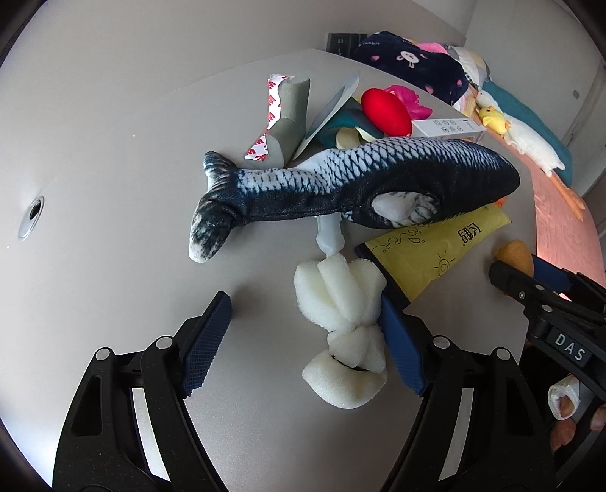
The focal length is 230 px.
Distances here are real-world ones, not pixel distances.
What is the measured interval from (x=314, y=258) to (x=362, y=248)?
3.0cm

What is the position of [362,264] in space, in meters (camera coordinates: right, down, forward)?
(0.028, 0.011, 0.108)

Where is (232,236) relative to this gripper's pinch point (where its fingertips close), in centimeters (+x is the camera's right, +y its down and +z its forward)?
(-4.4, -3.7, 0.9)

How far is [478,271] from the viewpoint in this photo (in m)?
0.141

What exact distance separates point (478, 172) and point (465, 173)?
1.5cm

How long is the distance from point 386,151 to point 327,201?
1.67 inches

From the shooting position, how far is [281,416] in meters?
0.092

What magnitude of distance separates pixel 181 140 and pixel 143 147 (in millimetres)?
46

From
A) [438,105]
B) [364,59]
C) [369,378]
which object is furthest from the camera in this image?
[364,59]

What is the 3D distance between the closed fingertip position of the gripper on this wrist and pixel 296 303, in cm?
0.9

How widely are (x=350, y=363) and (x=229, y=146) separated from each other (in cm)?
18.3

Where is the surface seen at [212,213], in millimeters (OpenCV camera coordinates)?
(-48, -14, 114)

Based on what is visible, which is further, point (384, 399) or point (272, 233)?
point (272, 233)

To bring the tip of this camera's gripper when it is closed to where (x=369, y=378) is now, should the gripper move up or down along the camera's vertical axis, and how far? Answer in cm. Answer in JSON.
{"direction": "down", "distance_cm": 2.5}

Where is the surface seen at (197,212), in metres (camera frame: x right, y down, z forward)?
(-0.057, -0.015, 0.116)

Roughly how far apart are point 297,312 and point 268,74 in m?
0.323

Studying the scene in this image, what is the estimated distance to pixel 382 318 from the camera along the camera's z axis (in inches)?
3.98

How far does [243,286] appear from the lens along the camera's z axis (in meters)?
0.125

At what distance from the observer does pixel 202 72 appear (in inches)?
10.21

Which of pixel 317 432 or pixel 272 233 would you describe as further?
pixel 272 233

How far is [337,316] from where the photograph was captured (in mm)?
97

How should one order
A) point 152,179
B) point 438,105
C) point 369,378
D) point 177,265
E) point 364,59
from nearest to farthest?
point 369,378
point 177,265
point 152,179
point 438,105
point 364,59

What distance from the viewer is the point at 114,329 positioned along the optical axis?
3.94 inches

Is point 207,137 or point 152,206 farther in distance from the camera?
point 207,137

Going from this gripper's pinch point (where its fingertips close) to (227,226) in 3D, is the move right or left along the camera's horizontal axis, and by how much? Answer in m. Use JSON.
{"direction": "left", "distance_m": 0.039}

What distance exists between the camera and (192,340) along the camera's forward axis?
0.074 m

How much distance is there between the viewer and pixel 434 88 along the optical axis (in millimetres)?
373
